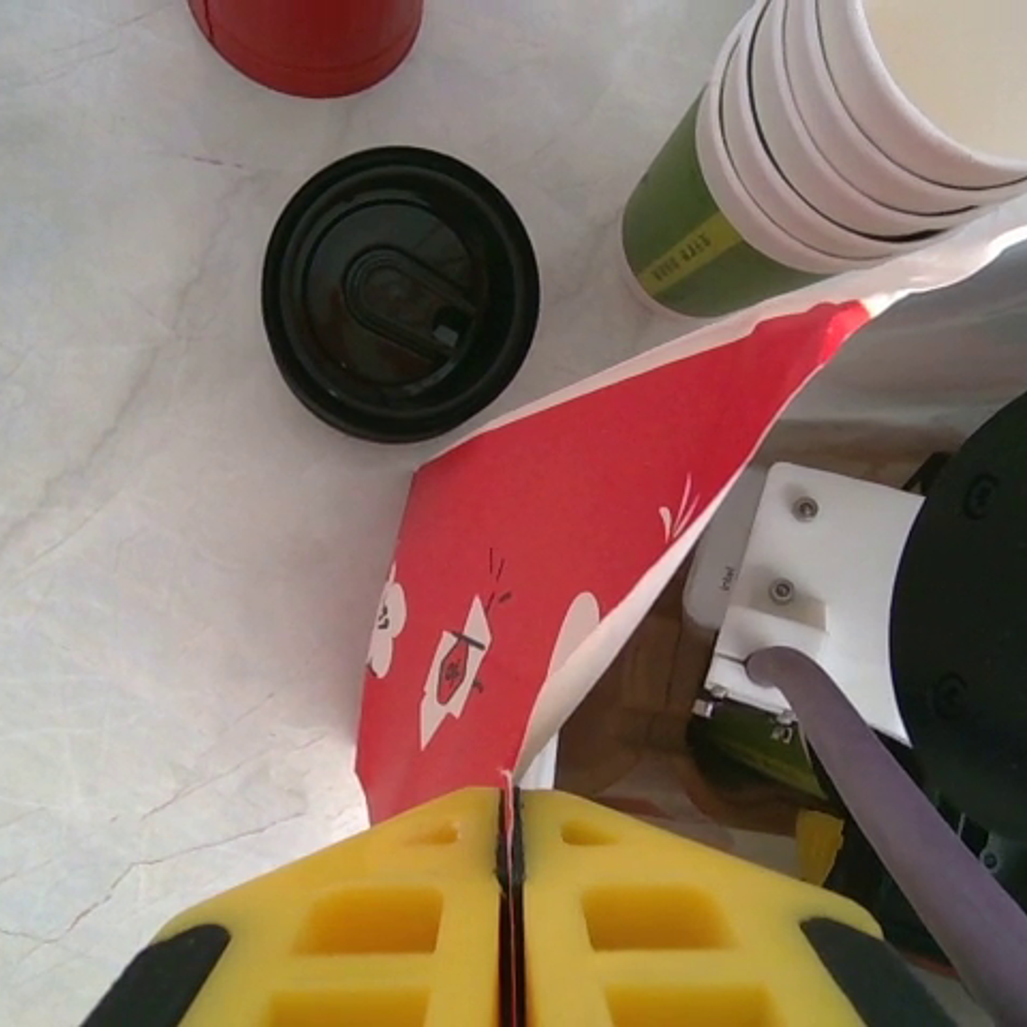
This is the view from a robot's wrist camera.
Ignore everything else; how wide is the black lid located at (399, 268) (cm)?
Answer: 9.0 cm.
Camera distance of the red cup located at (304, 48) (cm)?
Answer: 29.6 cm.
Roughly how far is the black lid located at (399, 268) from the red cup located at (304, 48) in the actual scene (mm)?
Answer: 92 mm.
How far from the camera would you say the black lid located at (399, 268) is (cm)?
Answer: 28.0 cm.
